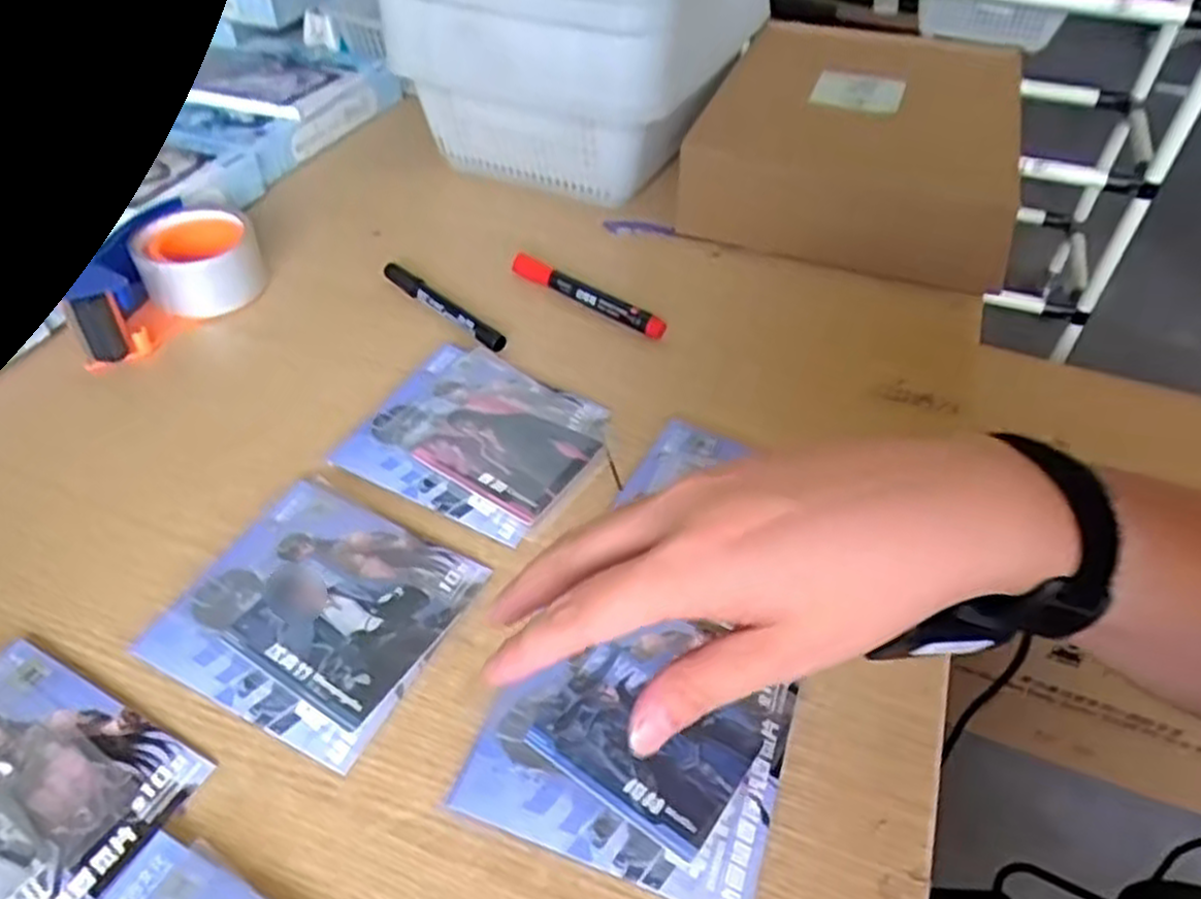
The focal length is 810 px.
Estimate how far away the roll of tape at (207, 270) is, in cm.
63.6
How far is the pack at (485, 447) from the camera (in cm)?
52.3
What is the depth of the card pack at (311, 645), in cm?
43.1
